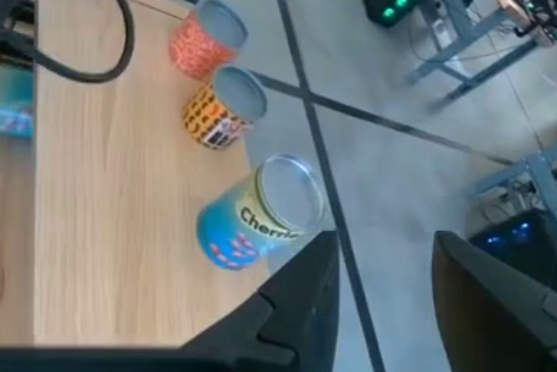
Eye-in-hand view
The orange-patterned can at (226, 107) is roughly 5.6 centimeters across.
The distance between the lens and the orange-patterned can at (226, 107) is 42.0 centimeters.
